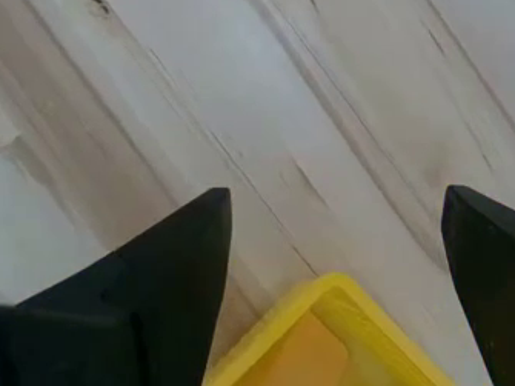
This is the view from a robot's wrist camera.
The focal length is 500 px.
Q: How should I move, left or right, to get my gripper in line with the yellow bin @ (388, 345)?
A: Right.
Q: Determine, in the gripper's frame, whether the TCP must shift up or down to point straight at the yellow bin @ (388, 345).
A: Down.
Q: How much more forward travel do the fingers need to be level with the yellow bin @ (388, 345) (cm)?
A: Approximately 3.8 centimetres.
